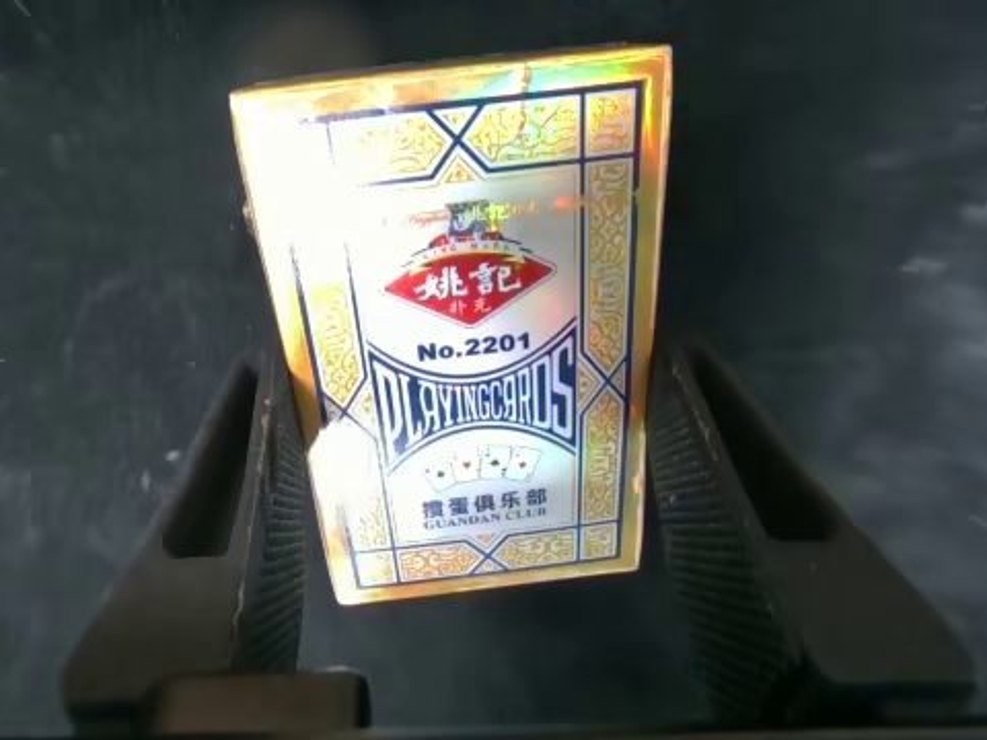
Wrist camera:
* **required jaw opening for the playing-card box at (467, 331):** 2.2 in
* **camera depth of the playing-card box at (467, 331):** 4.0 in
